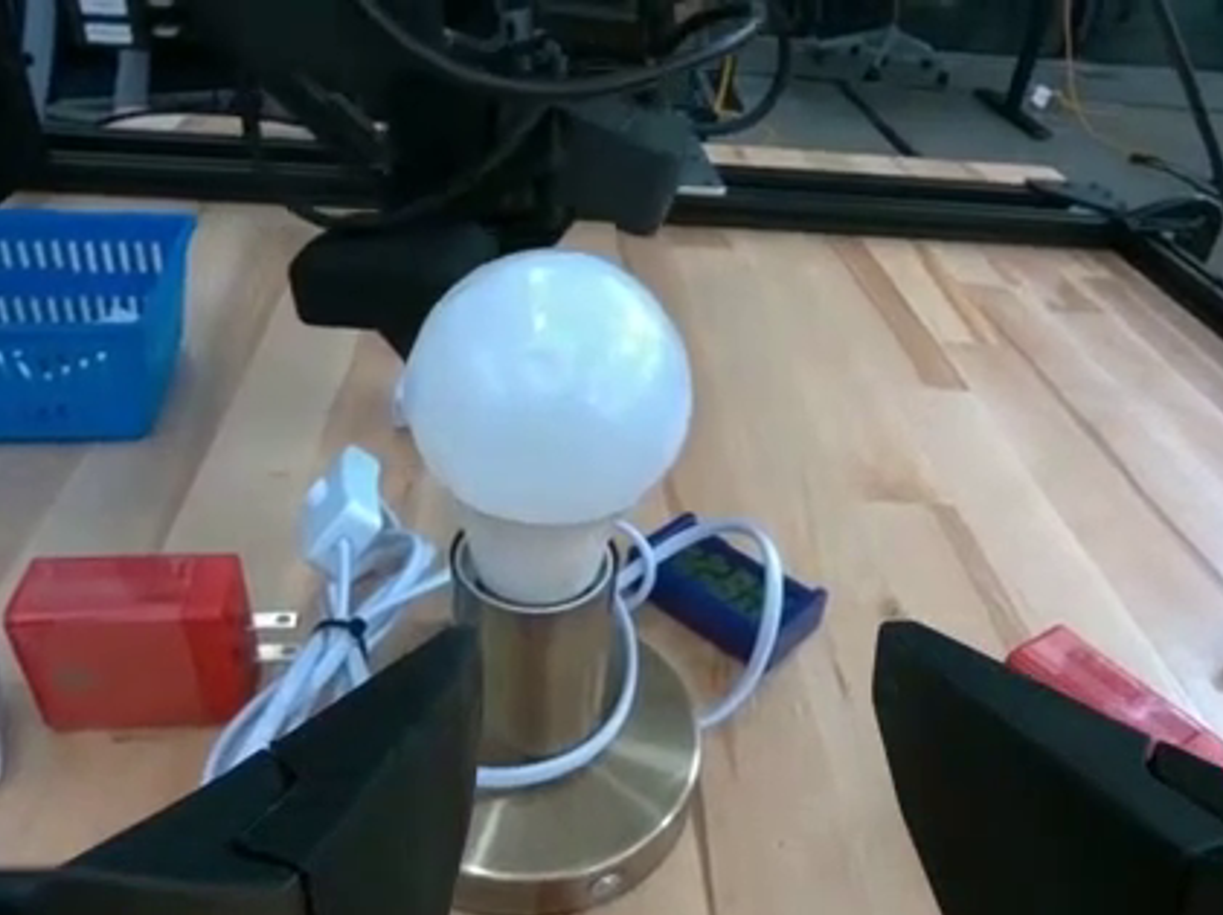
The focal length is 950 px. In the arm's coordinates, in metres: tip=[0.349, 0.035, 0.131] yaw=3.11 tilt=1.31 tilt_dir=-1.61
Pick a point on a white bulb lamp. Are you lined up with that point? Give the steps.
White bulb lamp: at (547, 379)
Spot straight below the gripper: below the image
Error right in the image ≈ -0.023 m
Error up in the image ≈ 0.084 m
Image right, in the arm's axes = (cos(yaw), sin(yaw)) = (cos(3.11), sin(3.11)) = (-1.000, 0.032)
Image up, in the arm's axes = (-sin(yaw), cos(yaw)) = (-0.032, -1.000)
Move = error right × image right + error up × image up = -0.023 × (-1.000, 0.032) + 0.084 × (-0.032, -1.000) = (0.020, -0.085) m
Goal = tip + move = (0.349, 0.035) + (0.020, -0.085) = (0.369, -0.050) m
Distance to move = √(0.020² + (-0.085)²) = 0.087 m
Lined up (within 0.02 m)? 0.087 ≥ 0.02, so no
